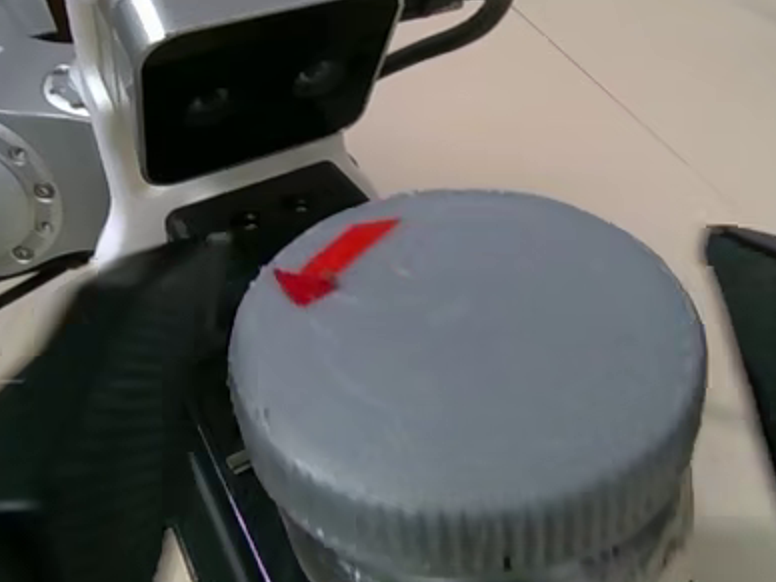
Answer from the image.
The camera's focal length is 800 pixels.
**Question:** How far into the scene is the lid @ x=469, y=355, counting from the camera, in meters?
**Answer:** It's 0.074 m away.

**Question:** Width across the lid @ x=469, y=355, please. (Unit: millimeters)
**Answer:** 43 mm, roughly.

